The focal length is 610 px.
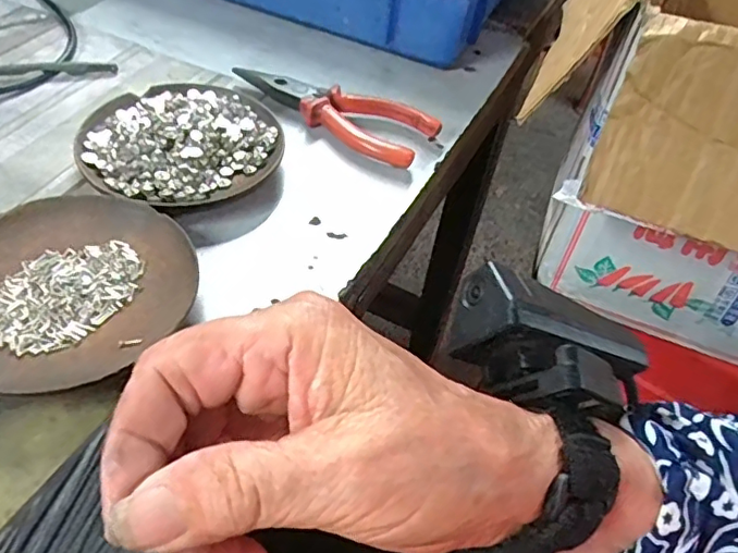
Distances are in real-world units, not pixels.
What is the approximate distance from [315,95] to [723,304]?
0.321m

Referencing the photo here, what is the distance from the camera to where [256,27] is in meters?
0.483

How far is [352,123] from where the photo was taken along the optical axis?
1.285 ft

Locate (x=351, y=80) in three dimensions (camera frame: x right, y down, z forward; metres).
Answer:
(-0.013, -0.144, 0.448)

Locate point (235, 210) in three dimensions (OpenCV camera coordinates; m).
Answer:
(-0.074, -0.036, 0.337)

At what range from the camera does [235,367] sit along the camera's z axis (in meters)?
0.158

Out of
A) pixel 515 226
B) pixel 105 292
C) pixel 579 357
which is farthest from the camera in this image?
pixel 515 226

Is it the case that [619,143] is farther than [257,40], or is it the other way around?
[257,40]

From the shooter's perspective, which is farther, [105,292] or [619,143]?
[619,143]

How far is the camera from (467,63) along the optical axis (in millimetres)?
484

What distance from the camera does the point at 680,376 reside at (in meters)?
0.510

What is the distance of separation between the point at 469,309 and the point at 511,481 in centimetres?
6.4

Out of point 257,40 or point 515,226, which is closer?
point 257,40

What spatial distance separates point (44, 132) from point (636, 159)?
351 mm

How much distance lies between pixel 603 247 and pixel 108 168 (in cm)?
33.4

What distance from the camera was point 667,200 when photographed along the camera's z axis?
13.56 inches

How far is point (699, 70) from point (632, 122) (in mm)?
41

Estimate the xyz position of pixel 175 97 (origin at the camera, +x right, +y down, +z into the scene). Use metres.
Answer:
(-0.119, -0.111, 0.377)

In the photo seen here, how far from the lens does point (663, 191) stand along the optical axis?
0.345 m

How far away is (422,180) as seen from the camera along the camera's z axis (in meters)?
0.378

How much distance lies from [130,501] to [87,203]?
21.3 centimetres

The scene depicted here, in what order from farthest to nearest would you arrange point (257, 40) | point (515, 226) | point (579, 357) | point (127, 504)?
point (515, 226) → point (257, 40) → point (579, 357) → point (127, 504)

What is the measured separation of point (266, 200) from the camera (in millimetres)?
349
